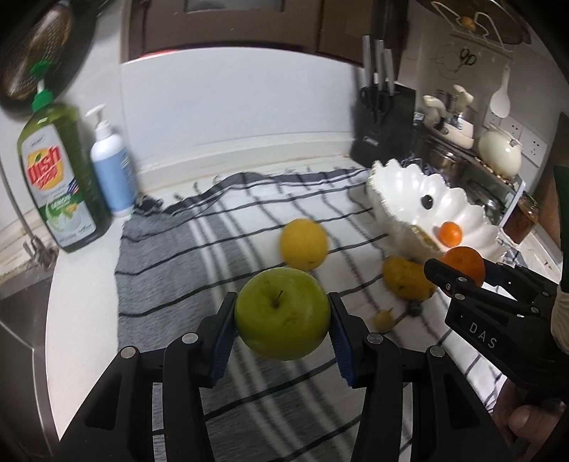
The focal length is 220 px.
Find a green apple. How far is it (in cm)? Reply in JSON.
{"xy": [281, 308], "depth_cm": 9.0}
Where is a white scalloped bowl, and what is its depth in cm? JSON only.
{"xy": [395, 189], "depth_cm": 37.7}
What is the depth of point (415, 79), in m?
0.469
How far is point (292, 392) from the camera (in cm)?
15.5
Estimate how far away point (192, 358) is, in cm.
6.5
